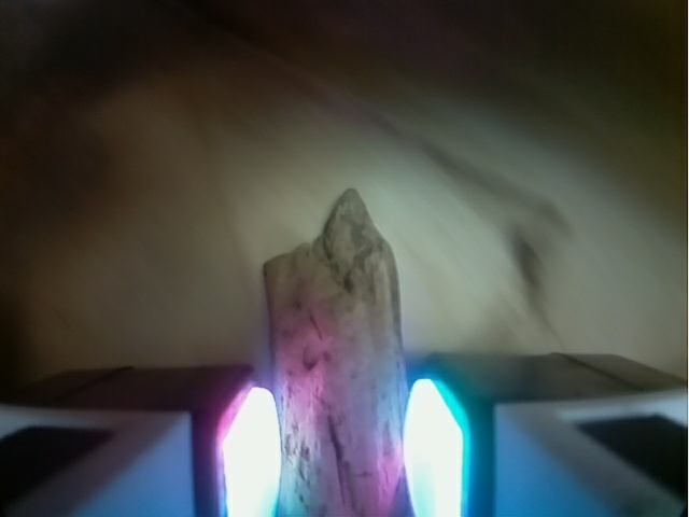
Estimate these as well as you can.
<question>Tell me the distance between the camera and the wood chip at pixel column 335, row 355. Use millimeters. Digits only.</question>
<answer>68</answer>
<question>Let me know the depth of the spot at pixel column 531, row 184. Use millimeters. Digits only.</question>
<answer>78</answer>
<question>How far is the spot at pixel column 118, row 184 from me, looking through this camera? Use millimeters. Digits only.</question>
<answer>71</answer>
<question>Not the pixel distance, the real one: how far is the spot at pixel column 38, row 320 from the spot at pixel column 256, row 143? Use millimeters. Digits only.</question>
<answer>57</answer>
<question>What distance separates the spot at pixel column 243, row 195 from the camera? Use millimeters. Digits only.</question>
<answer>76</answer>
